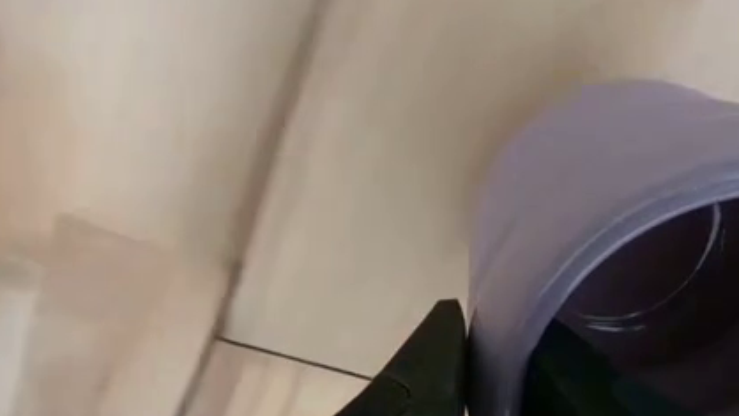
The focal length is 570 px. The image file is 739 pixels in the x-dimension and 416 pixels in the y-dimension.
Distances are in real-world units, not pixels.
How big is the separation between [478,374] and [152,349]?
221mm

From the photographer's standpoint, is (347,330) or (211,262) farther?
(211,262)

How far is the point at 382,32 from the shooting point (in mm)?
175

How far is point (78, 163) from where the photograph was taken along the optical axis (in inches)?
9.39

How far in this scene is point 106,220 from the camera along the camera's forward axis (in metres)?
0.248

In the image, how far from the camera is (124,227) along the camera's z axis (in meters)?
0.250

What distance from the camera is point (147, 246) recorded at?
25.3 centimetres

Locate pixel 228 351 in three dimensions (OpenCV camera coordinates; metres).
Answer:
(-0.064, 0.067, 0.276)

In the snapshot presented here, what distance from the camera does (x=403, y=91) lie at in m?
0.182

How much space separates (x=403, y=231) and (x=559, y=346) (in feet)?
0.396

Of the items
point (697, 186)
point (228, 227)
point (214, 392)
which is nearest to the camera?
point (697, 186)

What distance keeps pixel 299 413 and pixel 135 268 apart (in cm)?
10.6

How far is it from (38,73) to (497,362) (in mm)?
210

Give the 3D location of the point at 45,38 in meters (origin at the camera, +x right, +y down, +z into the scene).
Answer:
(-0.114, -0.060, 0.219)

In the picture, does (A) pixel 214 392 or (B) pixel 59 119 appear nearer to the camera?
(B) pixel 59 119

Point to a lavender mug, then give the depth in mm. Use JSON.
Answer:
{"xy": [706, 308], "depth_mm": 144}

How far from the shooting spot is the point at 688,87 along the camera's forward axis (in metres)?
0.178

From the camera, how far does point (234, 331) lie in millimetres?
217
